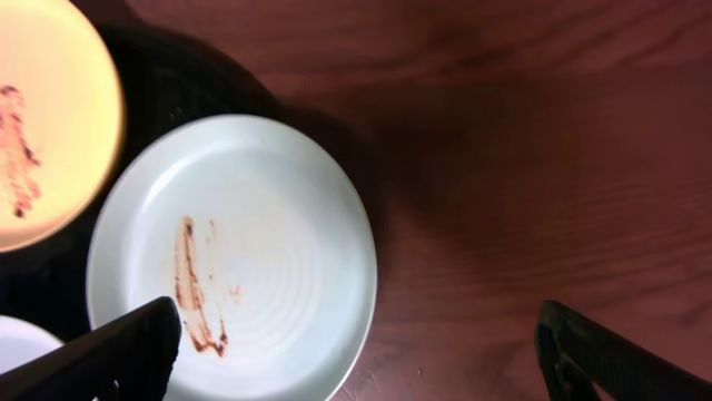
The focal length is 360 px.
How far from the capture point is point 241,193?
23.9cm

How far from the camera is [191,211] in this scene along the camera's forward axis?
0.792 feet

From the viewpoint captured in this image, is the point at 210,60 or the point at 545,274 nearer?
the point at 545,274

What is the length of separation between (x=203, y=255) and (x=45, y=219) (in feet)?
0.390

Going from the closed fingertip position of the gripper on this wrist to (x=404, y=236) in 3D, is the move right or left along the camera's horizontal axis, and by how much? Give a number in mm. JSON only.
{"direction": "right", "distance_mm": 35}

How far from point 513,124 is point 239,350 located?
239 mm

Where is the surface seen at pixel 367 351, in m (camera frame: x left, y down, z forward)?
(-0.010, 0.100, 0.235)

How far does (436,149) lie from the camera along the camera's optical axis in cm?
25.4

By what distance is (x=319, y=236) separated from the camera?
0.226 metres

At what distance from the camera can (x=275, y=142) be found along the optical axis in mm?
225

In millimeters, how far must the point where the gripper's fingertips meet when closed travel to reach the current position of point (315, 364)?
139

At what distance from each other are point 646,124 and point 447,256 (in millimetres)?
170

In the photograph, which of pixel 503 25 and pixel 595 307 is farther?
pixel 503 25

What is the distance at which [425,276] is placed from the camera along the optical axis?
0.789 feet

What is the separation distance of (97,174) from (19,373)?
22.7 cm

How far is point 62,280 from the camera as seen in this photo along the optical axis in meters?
0.249

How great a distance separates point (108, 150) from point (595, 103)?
0.342 metres

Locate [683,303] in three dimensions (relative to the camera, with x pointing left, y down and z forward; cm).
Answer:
(-21.3, 6.7, 23.1)

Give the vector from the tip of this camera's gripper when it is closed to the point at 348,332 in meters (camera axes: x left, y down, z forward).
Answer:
(0.002, 0.042, 0.113)

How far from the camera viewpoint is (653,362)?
0.063m

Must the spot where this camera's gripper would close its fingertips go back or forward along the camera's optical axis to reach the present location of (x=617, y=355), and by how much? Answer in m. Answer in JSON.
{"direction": "back", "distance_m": 0.029}

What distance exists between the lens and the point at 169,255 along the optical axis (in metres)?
0.240

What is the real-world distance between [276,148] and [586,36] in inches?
9.45

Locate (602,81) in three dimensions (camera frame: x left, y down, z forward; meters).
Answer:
(-0.179, -0.084, 0.257)

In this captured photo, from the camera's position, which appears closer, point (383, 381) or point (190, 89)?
point (383, 381)
